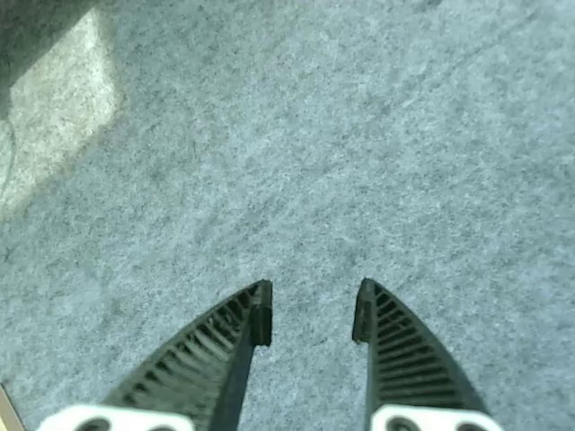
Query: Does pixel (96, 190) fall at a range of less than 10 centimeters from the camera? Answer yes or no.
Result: No
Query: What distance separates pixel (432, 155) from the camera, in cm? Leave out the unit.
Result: 17.5
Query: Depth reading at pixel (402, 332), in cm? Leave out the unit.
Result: 10.3
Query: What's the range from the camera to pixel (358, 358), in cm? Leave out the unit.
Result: 16.4
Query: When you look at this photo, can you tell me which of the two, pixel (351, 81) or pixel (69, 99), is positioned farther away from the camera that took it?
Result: pixel (69, 99)
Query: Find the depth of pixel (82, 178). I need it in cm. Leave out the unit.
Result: 23.1
